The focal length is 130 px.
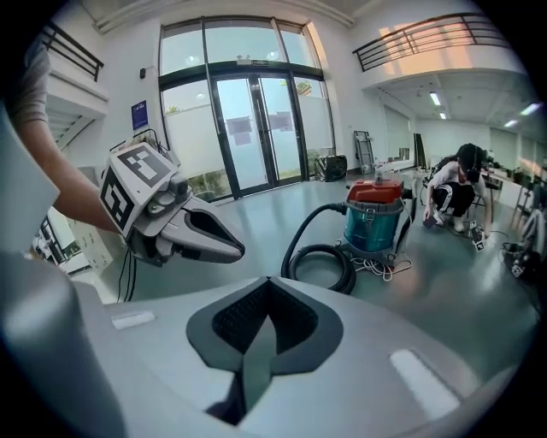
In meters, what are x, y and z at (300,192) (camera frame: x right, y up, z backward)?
(0.515, 0.371, -2.173)

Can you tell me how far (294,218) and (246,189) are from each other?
61.41 inches

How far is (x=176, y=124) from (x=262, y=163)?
1.833m

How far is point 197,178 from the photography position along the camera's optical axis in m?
2.224

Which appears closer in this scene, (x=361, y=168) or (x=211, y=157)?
(x=211, y=157)

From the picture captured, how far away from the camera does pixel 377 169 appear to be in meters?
2.945

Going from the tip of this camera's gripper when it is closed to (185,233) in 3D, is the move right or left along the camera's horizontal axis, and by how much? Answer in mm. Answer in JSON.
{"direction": "left", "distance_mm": 95}

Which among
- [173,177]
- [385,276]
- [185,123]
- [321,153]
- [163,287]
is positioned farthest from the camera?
[321,153]

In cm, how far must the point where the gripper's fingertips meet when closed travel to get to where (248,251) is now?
89.8

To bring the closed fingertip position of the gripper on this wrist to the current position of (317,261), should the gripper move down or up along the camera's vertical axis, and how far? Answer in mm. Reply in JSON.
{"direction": "down", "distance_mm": 232}

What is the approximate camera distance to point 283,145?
2550 mm

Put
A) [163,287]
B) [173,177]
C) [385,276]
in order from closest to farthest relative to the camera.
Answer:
[173,177] → [385,276] → [163,287]

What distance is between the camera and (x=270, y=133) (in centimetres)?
238.5

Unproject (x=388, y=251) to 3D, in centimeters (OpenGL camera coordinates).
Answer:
(62.5, -19.8, -53.5)

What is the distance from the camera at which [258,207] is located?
6.089ft

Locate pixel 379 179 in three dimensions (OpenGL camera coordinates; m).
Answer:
(0.521, 0.170, -0.505)

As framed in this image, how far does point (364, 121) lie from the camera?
263.8 cm

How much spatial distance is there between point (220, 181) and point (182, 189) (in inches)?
96.90

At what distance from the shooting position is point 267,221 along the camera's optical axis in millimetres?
1395

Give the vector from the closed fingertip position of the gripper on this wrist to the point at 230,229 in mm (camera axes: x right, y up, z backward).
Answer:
(-54, 30, -85)

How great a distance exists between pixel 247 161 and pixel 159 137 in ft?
5.480

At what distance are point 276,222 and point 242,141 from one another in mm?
1864

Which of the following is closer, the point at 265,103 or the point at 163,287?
the point at 163,287

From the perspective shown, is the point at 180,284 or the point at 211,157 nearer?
the point at 180,284

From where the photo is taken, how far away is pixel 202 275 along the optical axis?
793 mm

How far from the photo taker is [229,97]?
191.3cm

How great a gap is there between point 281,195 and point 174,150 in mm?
2116
